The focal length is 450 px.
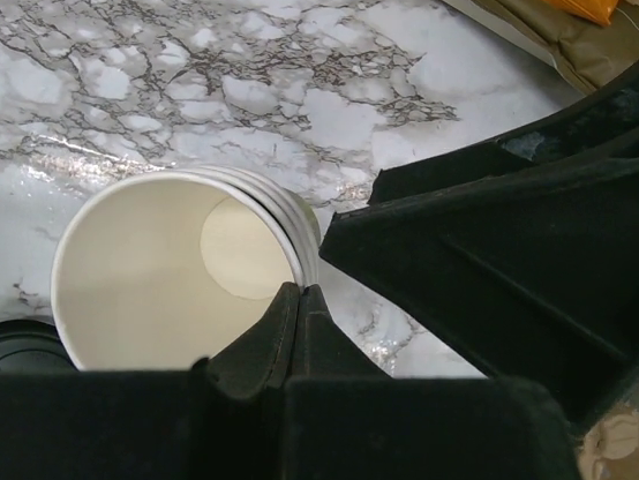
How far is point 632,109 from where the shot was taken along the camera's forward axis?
13.3 cm

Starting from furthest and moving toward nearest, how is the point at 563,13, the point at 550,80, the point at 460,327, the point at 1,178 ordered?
the point at 550,80, the point at 563,13, the point at 1,178, the point at 460,327

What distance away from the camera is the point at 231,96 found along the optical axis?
12.46 inches

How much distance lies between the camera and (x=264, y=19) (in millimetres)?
318

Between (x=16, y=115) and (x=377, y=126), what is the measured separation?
0.24m

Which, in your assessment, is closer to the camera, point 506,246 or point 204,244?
point 506,246

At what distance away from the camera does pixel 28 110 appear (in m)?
0.29

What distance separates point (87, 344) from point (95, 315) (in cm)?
1.1

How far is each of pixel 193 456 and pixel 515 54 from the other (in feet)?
1.34

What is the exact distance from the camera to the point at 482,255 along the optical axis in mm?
112

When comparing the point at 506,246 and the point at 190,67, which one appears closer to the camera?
the point at 506,246

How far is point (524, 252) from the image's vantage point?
10.8 cm

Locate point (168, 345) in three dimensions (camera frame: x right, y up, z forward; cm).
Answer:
(-6.3, -4.4, 18.9)

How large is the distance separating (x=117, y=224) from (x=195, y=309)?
0.06m

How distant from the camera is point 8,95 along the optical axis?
0.28 m

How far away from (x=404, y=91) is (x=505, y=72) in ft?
0.31

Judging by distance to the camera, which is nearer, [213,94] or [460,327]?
[460,327]

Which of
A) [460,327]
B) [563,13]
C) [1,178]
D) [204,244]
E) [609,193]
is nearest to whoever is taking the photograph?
[609,193]

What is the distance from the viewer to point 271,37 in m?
0.32

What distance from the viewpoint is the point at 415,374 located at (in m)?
0.37

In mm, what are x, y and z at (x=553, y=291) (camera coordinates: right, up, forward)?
(56, -12, 108)

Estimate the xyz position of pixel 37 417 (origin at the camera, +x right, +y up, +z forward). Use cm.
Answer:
(-2.0, -1.3, 3.2)
